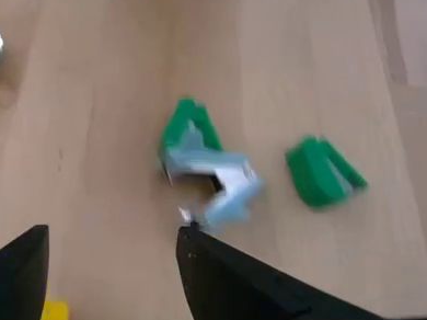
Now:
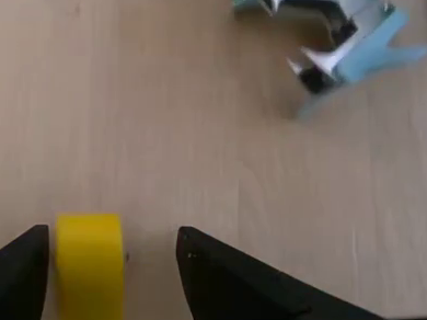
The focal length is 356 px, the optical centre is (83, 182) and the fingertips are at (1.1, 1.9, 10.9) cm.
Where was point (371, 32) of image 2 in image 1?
[233, 196]
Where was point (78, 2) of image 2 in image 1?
[60, 162]
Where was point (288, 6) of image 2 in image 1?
[186, 176]
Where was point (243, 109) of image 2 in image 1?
[161, 235]
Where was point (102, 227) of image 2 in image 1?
[57, 307]
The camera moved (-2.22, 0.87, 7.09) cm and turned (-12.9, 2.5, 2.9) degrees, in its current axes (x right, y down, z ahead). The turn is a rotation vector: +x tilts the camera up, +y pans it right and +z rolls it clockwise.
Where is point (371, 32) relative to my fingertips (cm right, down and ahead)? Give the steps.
In image 1: (233, 196)
Lens distortion: small
Corrected for the turn = (233, 196) rotated by (12.9, -2.5, -2.9) degrees = (216, 108)
Parallax in x = 216 - 371 = -155 px
Pixels from centre = 216 - 83 = 133 px
Depth = (focal length * move right - pixels from centre * move ahead) / parallax = (356 * (-2.22) - 133 * 7.09) / (-155) = (-790.32 - 942.97) / (-155) = -1733.29 / (-155) = 11.2 cm
Right of the camera: about 9.2 cm
Down from the camera: about -4.8 cm
Offset = (right, down, depth) - fingertips = (9.2, -4.8, 11.2) - (1.1, 1.9, 10.9) = (8.1, -6.7, 0.3) cm
Would the fingertips close on that exact spot? no
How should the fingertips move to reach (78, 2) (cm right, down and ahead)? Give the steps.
In image 1: (60, 162)
Lens distortion: small
Corrected for the turn = (60, 162) rotated by (12.9, -2.5, -2.9) degrees = (40, 81)
Parallax in y = 81 - 2 = 79 px
Pixels from centre = 81 - 182 = -101 px
Depth = (focal length * move down - pixels from centre * move ahead) / parallax = (356 * 0.87 - (-101) * 7.09) / 79 = (309.72 - (-716.09)) / 79 = 1025.81 / 79 = 13.0 cm
Right of the camera = (x - centre x) * depth / focal length = (78 - 83) * 13.0 / 356 = -0.2 cm
Down from the camera = (y - centre y) * depth / focal length = (2 - 182) * 13.0 / 356 = -6.6 cm
Offset = (right, down, depth) - fingertips = (-0.2, -6.6, 13.0) - (1.1, 1.9, 10.9) = (-1.3, -8.5, 2.1) cm
Would the fingertips close on that exact spot? no
